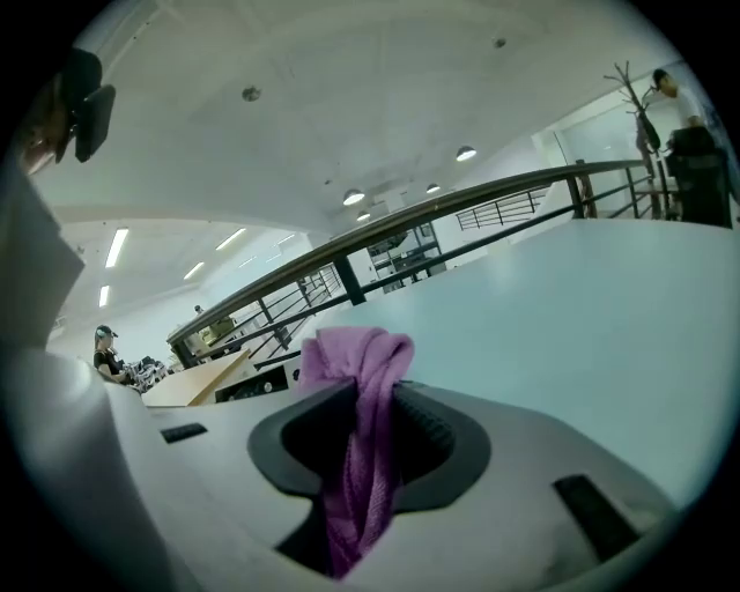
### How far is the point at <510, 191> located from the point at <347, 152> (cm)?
393.4 centimeters

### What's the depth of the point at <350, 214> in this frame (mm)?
6150 millimeters

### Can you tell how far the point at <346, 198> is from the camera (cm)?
363.9 centimeters

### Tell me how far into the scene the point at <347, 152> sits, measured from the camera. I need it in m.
3.237 meters

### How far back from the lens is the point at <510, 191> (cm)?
58.3 centimeters

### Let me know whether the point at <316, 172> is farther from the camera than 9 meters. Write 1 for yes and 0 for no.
0

